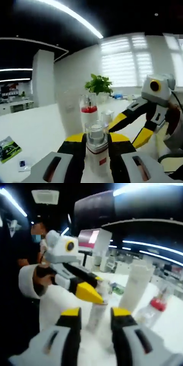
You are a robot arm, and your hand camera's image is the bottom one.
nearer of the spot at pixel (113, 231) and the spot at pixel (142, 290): The spot at pixel (142, 290)
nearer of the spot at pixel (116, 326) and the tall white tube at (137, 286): The spot at pixel (116, 326)
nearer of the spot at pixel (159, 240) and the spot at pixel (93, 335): The spot at pixel (93, 335)
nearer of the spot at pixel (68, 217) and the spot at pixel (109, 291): The spot at pixel (109, 291)
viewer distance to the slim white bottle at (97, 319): 152 mm
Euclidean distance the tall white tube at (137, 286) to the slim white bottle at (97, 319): 110 mm
